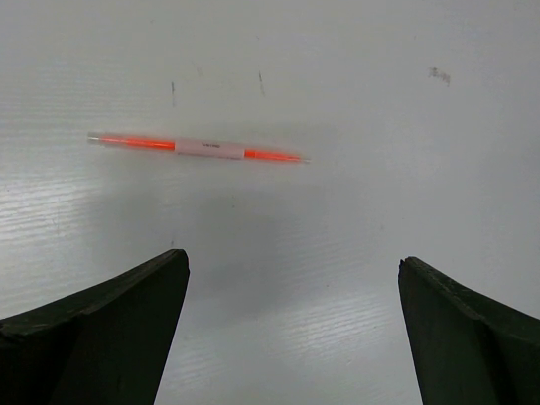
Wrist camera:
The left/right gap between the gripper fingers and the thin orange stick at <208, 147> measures 6.3 cm to the left.
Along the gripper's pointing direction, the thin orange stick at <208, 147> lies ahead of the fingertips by 12.8 cm.
